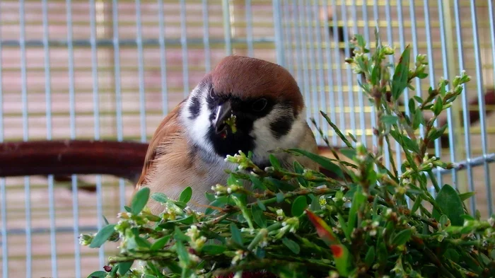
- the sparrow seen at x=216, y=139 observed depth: 0.21m.
